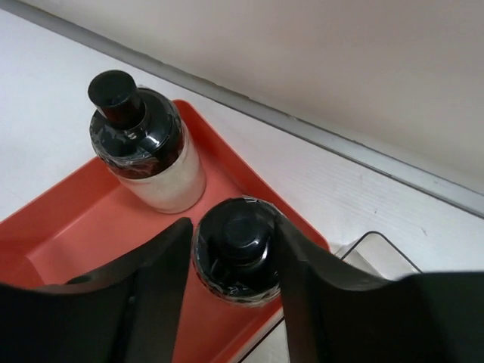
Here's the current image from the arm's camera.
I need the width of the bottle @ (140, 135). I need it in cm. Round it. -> 6cm.
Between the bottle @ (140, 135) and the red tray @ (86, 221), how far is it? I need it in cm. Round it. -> 15cm.
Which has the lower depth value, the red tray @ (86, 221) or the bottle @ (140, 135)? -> The bottle.
